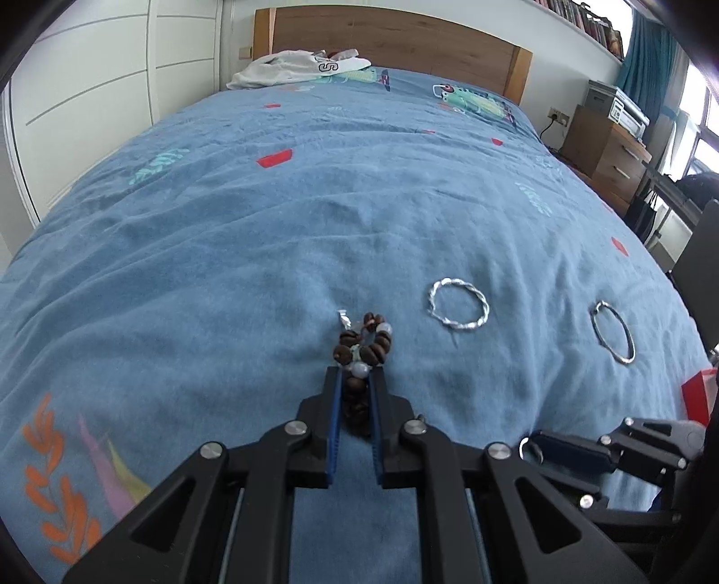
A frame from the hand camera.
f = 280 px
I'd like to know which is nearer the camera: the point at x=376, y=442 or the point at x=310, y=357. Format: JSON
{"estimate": "point at x=376, y=442"}
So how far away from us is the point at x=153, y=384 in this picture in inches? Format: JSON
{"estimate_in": 4.1}
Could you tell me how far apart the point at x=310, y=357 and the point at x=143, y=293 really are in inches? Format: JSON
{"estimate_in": 4.6}
